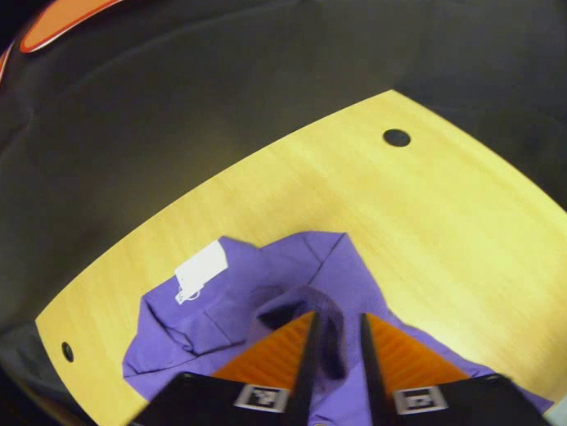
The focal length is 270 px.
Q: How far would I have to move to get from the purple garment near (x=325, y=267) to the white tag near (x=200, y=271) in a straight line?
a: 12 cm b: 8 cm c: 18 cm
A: c
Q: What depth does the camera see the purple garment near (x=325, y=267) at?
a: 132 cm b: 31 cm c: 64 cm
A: b
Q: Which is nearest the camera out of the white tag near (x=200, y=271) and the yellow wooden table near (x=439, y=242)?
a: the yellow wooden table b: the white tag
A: a
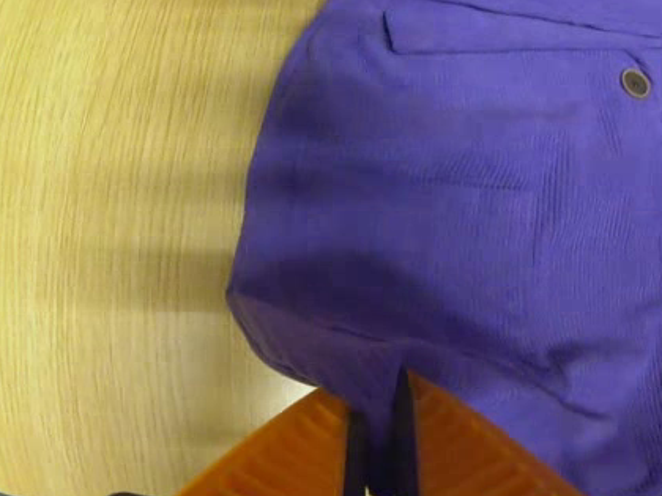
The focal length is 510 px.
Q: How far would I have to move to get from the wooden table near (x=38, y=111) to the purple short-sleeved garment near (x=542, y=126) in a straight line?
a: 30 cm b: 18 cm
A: a
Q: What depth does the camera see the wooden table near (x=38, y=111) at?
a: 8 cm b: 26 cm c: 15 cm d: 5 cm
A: b
